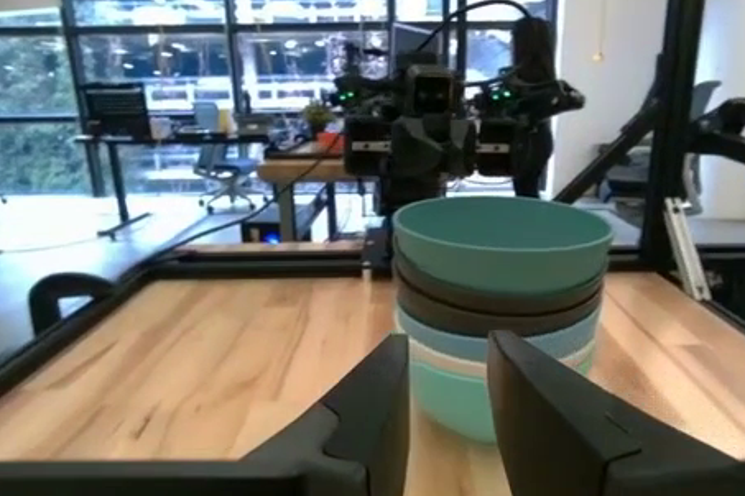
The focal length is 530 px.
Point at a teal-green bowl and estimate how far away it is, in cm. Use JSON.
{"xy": [543, 230], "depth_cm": 41.7}
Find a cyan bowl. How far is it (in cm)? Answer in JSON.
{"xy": [564, 340], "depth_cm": 33.2}
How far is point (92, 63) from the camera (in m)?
4.354
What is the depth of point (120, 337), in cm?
58.1
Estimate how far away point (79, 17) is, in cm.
423.8
